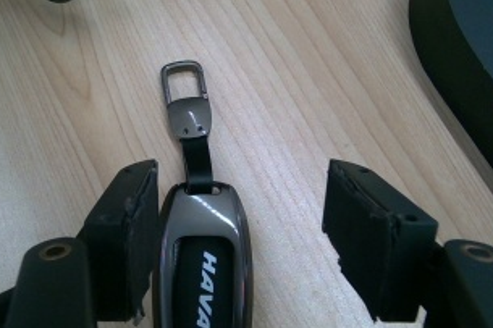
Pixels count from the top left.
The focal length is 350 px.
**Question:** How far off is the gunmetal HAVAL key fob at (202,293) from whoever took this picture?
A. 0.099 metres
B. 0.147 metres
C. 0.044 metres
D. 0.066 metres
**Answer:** B

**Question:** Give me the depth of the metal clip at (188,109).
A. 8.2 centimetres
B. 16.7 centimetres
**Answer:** B

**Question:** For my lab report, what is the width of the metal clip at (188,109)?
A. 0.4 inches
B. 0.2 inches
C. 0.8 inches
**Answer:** C

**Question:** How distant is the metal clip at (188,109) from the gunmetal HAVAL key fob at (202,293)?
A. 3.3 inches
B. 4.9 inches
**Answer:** A

